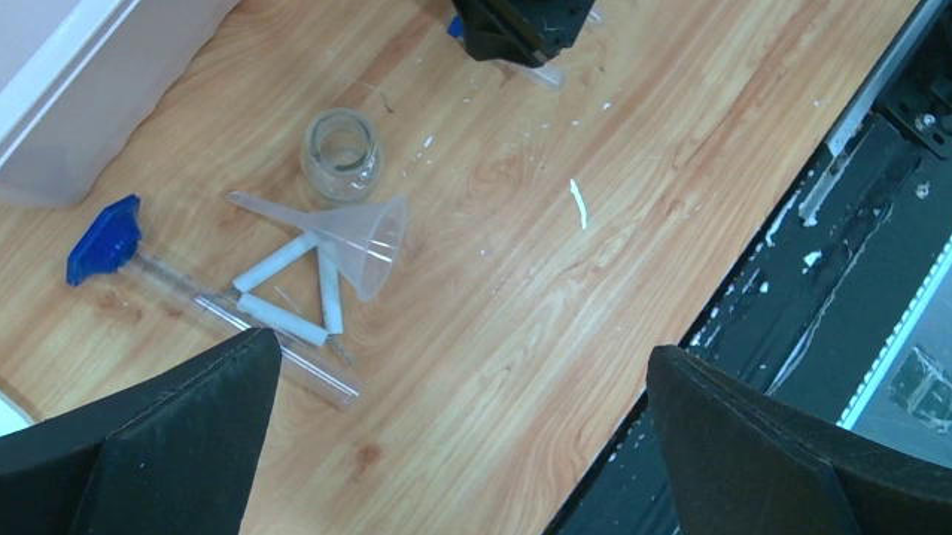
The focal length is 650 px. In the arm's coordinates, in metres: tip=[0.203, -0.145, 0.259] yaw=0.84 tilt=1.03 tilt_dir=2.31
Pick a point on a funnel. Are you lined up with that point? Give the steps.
Funnel: pixel (356, 231)
Spot straight below the gripper: (399, 359)
Offset right in the image ≈ -0.028 m
Offset up in the image ≈ 0.069 m
Image right, in the arm's axes = (cos(yaw), sin(yaw)) = (cos(0.84), sin(0.84)) = (0.667, 0.745)
Image up, in the arm's axes = (-sin(yaw), cos(yaw)) = (-0.745, 0.667)
Move = offset right * image right + offset up * image up = -0.028 * (0.667, 0.745) + 0.069 * (-0.745, 0.667) = (-0.070, 0.025) m
Goal = tip + move = (0.203, -0.145) + (-0.070, 0.025) = (0.133, -0.120) m
Distance to move = sqrt((-0.070)^2 + 0.025^2) = 0.074 m
Lined up (within 0.02 m)? 0.074 >= 0.02, so no
